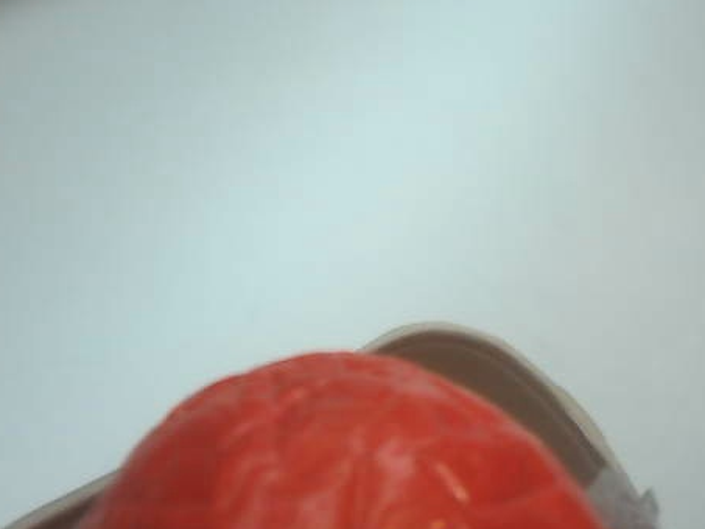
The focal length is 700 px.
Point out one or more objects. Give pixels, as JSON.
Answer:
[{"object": "orange", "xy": [349, 514]}]

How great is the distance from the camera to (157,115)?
0.34 meters

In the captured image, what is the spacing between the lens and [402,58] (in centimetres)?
40.0

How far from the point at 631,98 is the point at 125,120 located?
11.19 inches

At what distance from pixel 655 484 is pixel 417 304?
11.8cm

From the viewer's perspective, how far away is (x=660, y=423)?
28.0cm

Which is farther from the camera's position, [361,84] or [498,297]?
[361,84]

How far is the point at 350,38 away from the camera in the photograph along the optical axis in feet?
1.32

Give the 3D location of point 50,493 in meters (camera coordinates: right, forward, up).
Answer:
(-0.095, 0.232, -0.072)

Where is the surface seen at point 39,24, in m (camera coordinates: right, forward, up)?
(-0.152, 0.365, 0.118)

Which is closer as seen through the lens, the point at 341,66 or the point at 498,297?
the point at 498,297

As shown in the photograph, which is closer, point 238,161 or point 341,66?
point 238,161

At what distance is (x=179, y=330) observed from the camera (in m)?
0.27

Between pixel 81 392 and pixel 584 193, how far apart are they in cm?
25.1

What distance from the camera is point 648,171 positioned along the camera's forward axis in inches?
14.86

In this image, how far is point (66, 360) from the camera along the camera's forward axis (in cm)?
26.0

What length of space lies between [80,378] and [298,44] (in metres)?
0.22

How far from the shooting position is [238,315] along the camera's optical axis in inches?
11.10
